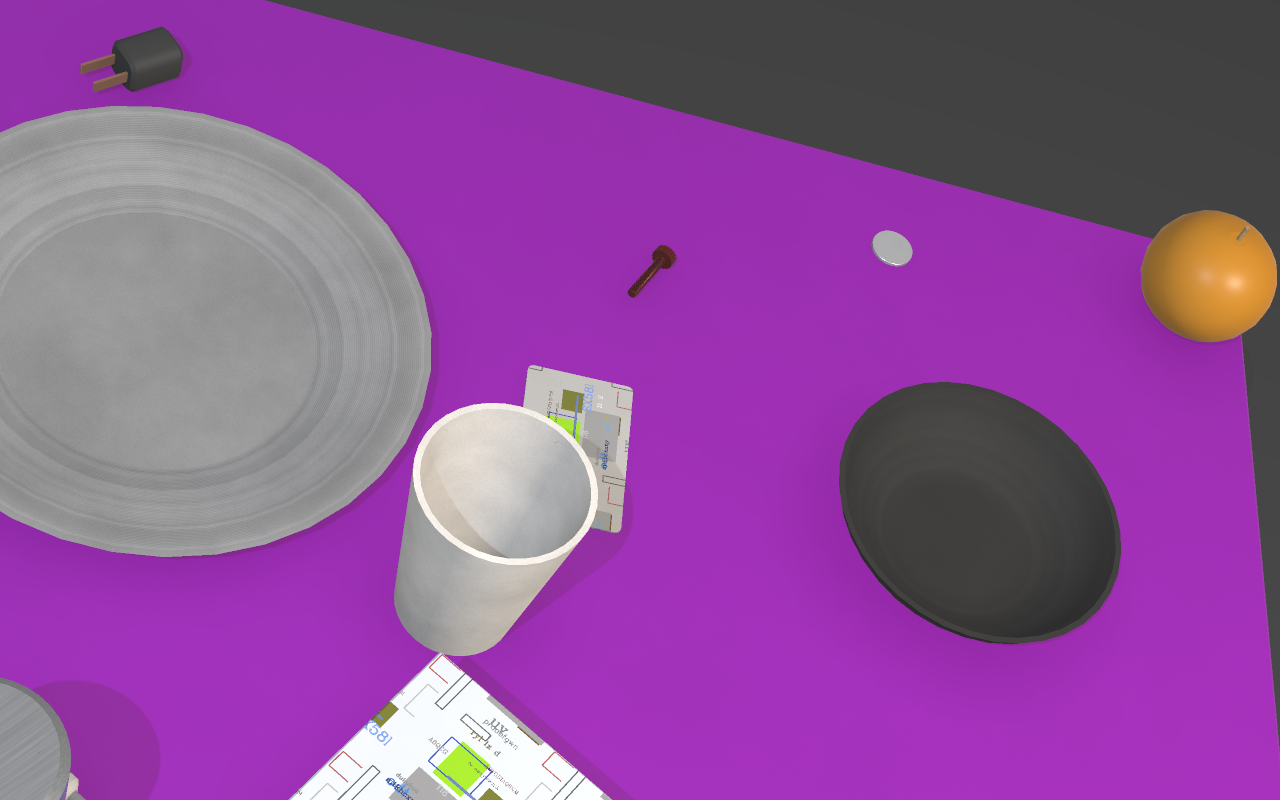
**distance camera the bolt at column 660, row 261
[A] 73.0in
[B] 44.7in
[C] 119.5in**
B

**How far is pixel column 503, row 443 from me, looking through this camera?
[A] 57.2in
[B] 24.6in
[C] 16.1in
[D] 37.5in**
D

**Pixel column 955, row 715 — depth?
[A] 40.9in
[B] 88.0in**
A

